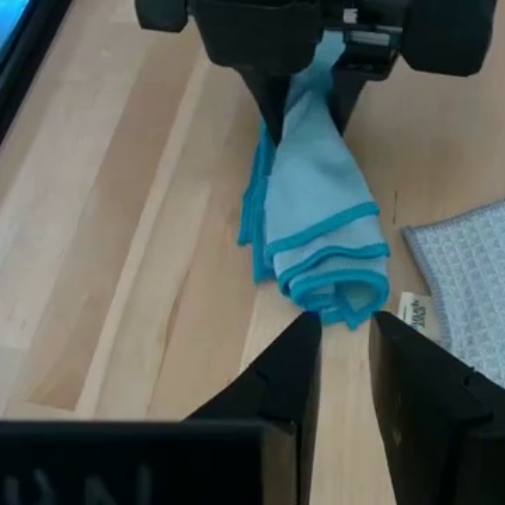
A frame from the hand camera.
To get the small white tag at (415, 303) out of the picture by the shortest sideways route, do I slide it left or right? right
Rotating the image by a full turn, which half holds the small white tag at (415, 303), left or right? right
